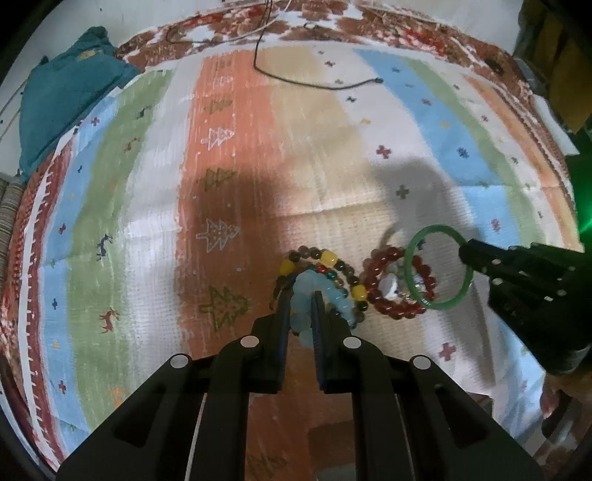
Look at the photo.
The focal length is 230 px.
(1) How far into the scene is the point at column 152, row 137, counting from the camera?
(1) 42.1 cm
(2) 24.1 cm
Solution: 2
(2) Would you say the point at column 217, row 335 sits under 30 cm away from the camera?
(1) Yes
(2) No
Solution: 1
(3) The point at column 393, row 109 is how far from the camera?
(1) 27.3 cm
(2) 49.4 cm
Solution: 1
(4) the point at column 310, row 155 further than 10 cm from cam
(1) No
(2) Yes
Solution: 2
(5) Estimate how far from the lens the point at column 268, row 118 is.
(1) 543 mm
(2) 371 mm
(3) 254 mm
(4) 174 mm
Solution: 3
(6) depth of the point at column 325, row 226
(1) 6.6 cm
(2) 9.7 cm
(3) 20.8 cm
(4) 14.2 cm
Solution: 3
